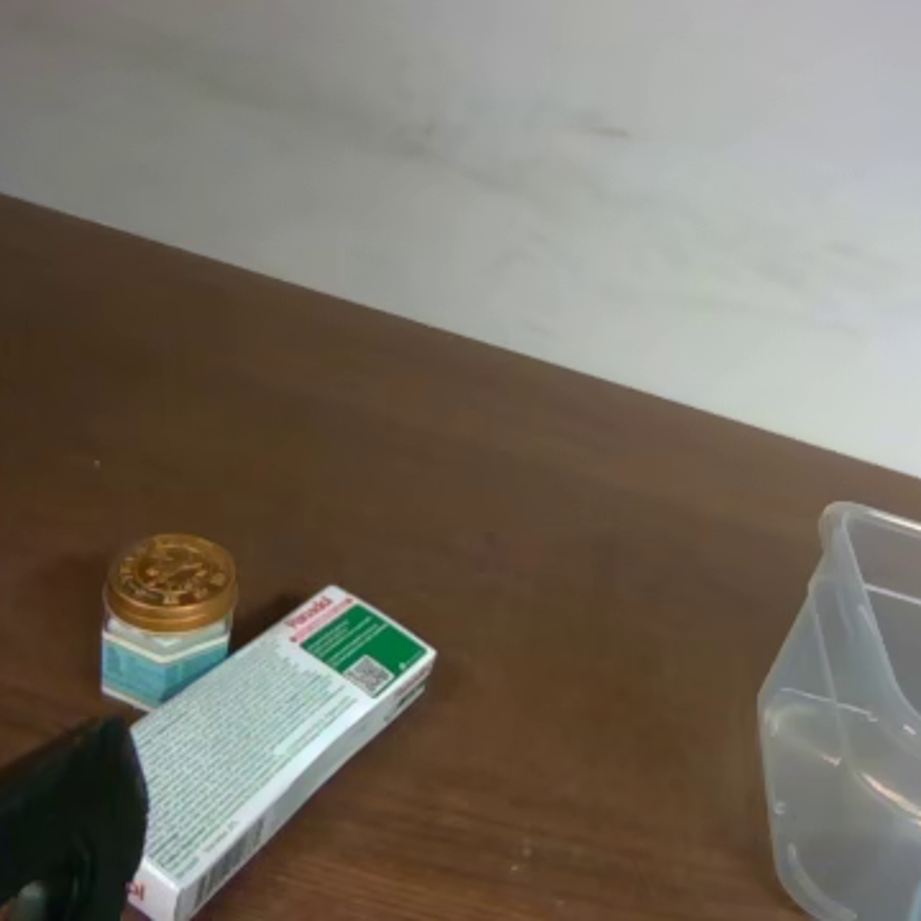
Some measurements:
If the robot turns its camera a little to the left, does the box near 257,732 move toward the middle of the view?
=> Yes.
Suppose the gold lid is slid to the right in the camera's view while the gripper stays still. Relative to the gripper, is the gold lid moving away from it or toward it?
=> Toward it.
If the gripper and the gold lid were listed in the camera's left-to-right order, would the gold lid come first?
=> Yes.
